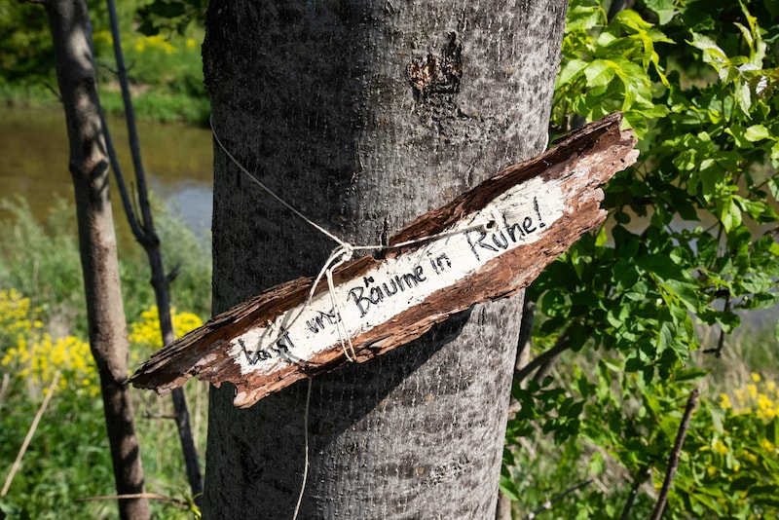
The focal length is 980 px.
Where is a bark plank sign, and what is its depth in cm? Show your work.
Location: (408, 274)
Edges: (143, 387), (634, 161)
Apparent size = √((634 - 143)² + (387 - 161)²) = 541 px
Real size ≈ 45.0 cm
Distance = focal length × real size / apparent size = 980 × 45.0 / 541 = 81.5 cm
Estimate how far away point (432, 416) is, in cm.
87.3
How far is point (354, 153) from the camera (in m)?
0.81
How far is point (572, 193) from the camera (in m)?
0.83
